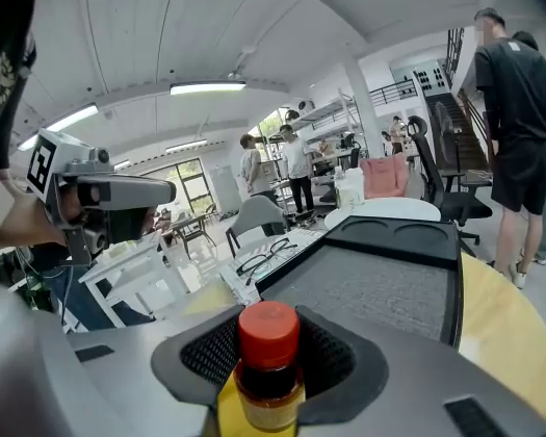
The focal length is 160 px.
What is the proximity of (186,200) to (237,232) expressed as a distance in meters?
4.953

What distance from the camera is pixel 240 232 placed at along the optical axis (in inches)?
55.06

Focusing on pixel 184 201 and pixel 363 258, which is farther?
pixel 184 201

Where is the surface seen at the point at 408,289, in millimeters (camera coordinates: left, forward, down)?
(-141, 125, 71)

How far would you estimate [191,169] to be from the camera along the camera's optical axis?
5.235m

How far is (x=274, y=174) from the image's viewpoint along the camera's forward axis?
3.368 metres

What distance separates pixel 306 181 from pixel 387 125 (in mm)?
6823

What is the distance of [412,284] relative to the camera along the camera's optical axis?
128mm

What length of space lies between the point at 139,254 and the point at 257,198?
40.36 inches

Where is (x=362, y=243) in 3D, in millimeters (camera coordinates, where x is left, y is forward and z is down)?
(-132, 213, 36)

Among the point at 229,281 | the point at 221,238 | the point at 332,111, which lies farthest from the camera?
the point at 221,238

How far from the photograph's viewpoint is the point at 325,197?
2.247 m

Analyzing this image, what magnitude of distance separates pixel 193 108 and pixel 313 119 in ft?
8.455

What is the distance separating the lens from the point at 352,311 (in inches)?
5.01

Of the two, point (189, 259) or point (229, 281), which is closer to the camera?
point (229, 281)

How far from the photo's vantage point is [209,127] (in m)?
4.005

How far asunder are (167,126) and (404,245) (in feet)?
15.281

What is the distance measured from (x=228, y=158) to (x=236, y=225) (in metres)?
5.083

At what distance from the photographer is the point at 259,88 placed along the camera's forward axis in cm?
272.4

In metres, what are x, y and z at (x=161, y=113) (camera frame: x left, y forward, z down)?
(2.276, 2.560, -2.212)

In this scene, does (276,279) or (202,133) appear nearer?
(276,279)

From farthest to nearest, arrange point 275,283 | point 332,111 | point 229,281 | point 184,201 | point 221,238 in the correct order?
point 184,201, point 221,238, point 332,111, point 229,281, point 275,283

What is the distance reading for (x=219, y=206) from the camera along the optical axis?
18.690ft
